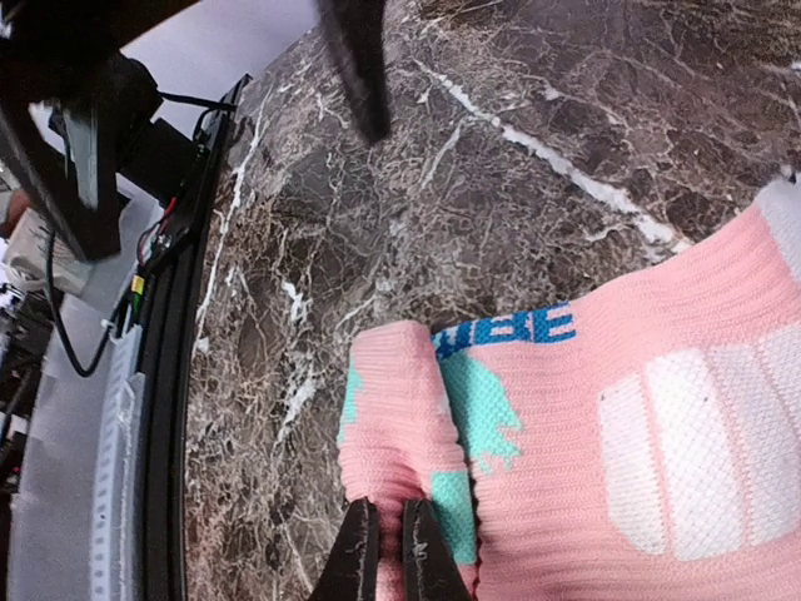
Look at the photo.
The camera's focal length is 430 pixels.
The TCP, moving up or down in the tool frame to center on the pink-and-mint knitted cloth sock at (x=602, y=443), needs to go 2.6 cm up.
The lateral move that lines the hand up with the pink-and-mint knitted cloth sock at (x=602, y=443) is 4.4 cm right.
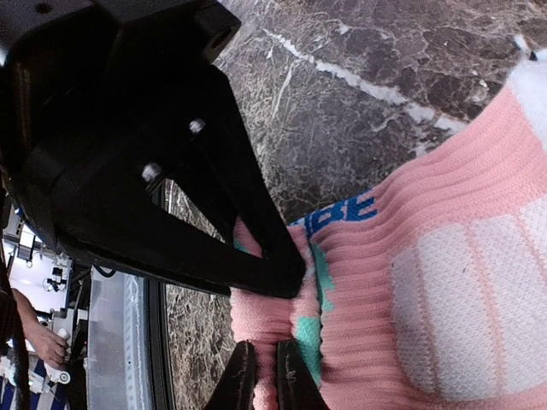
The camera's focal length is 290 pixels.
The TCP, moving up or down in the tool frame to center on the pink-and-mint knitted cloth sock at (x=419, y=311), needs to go 3.9 cm up.
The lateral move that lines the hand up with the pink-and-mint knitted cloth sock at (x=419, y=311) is 3.6 cm right.
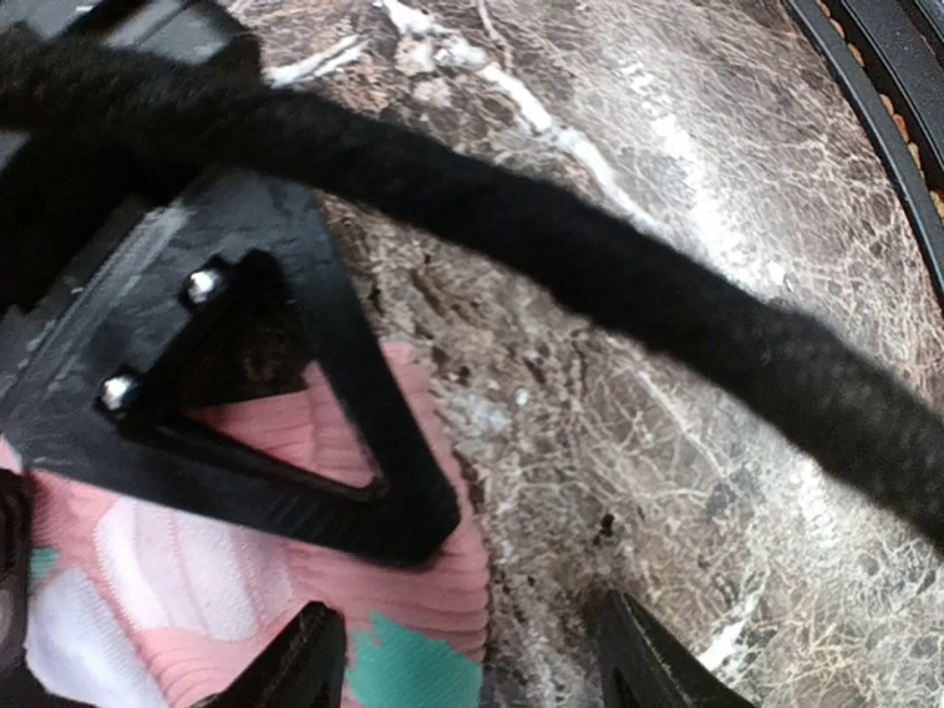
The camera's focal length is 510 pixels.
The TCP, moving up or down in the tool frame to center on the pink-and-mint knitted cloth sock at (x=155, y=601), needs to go 1.1 cm down.
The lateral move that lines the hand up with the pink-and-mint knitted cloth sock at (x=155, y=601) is 8.0 cm left.
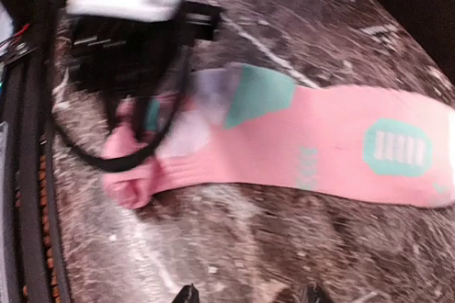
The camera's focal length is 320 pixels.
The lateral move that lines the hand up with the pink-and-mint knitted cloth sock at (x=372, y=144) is 8.3 cm right.
